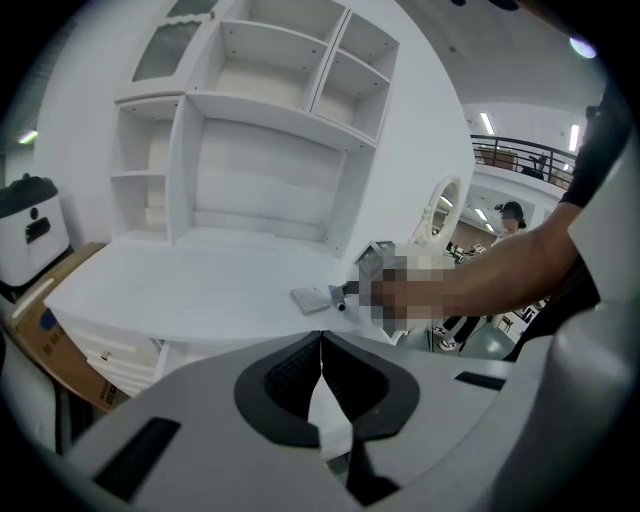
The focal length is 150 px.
Input: Does the point at <307, 145> lie beyond 92 centimeters of the camera? Answer yes or no.
Output: No
Input: Please determine how far apart the point at <383, 221> and the point at <307, 145> are.
Output: 68.6 centimeters
Input: Quick sanity check: the point at <333, 221> more than 40 centimeters out from the camera? Answer yes or no.
Output: Yes
Input: delta depth the point at <383, 221> vs the point at <207, 161>?
Output: 48.2 centimeters
